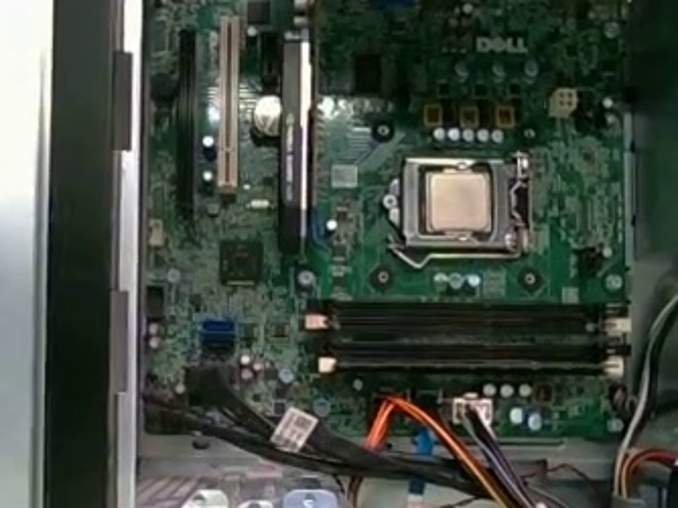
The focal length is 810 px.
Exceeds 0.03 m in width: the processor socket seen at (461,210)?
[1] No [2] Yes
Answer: [2]
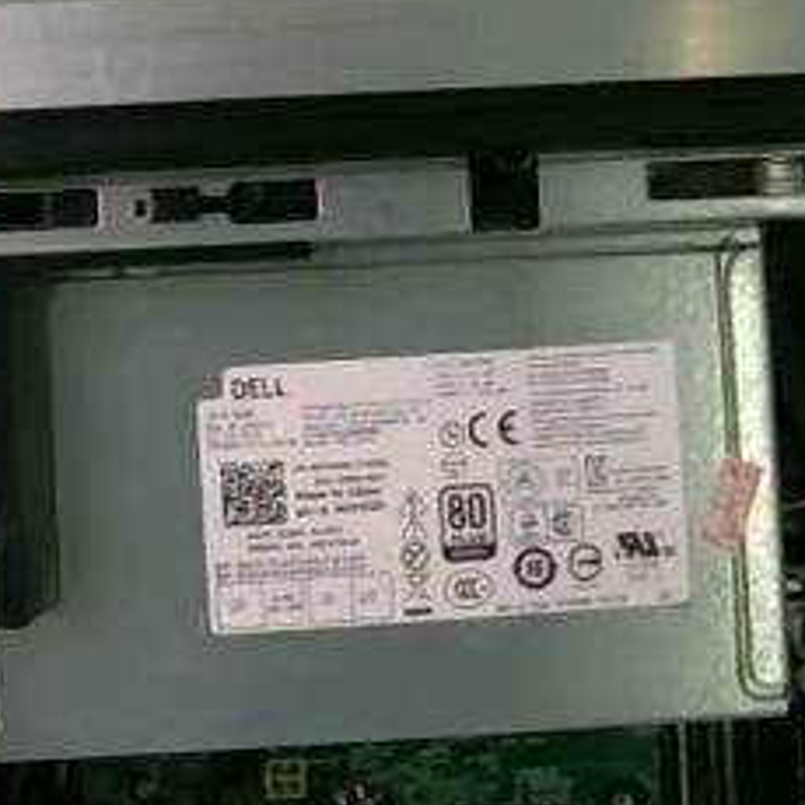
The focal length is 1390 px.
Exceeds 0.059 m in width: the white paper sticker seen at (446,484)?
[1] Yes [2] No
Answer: [2]
